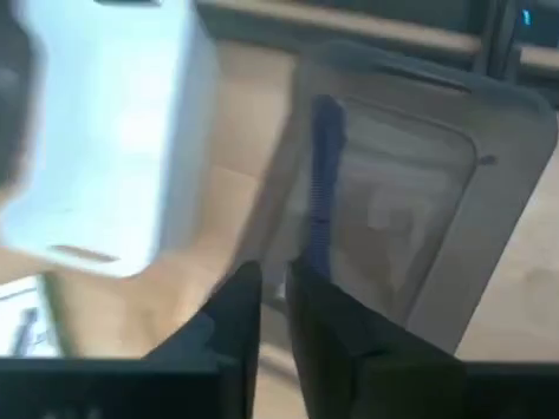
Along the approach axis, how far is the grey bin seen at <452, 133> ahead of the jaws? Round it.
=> approximately 18 centimetres
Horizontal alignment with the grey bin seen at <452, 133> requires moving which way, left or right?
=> right
